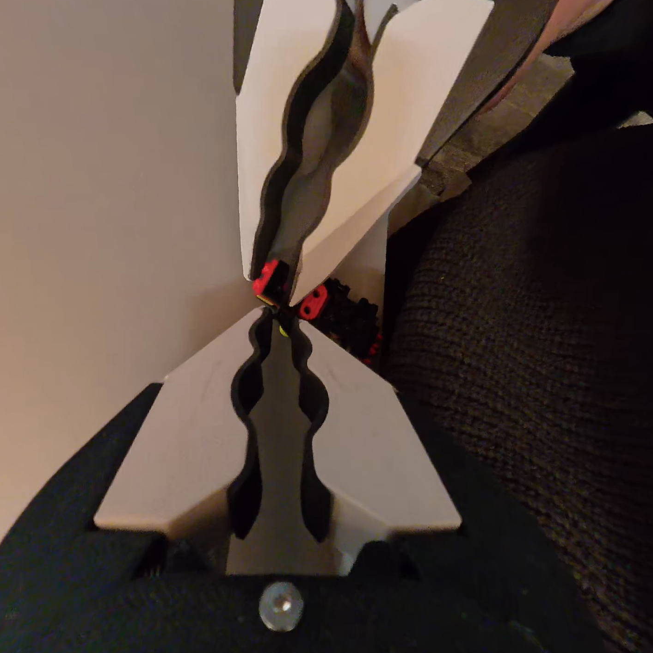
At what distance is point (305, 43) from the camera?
0.122m

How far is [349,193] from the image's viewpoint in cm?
12.8

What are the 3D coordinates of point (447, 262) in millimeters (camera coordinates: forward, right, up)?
(193, 57, 30)

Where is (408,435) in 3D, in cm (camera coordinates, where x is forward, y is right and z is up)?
(8.2, 1.7, -2.5)

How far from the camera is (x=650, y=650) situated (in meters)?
0.102

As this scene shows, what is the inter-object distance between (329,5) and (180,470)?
0.443ft

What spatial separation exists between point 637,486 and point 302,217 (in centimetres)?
16.0

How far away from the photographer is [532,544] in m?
0.063

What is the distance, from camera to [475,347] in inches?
6.23

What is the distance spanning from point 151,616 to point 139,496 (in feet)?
0.076

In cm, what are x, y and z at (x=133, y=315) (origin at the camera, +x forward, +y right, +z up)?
(14.2, -7.8, 0.3)

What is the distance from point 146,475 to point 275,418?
0.308 feet

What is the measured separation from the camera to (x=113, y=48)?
0.522 ft

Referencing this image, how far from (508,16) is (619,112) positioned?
0.254m

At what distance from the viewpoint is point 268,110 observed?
129 millimetres

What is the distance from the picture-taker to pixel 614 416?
0.134 m

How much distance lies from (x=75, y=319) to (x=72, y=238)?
0.032 meters

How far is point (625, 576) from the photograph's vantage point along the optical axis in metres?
0.111
